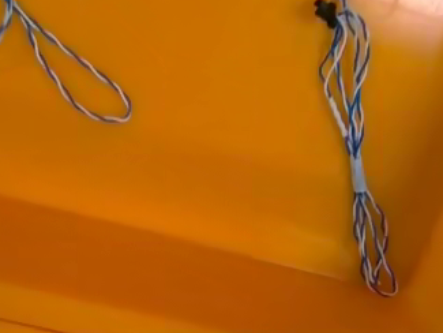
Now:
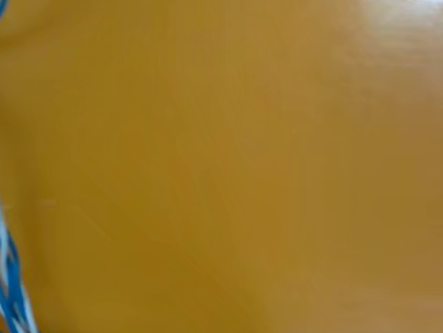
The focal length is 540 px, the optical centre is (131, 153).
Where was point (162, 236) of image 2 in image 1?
out of view
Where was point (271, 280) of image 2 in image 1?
out of view
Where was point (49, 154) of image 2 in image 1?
out of view
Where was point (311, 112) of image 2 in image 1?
out of view
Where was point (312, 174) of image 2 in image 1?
out of view
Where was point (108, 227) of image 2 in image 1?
out of view
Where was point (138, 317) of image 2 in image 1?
out of view
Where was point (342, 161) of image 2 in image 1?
out of view
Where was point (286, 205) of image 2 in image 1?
out of view
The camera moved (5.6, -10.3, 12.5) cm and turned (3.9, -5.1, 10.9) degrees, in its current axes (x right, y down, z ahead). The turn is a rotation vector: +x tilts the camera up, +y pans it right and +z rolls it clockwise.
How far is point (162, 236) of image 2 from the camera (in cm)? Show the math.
In image 1: out of view, so can't triangulate
Depth ≈ 10.4 cm
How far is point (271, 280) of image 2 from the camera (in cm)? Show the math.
In image 1: out of view, so can't triangulate
Depth ≈ 10.6 cm
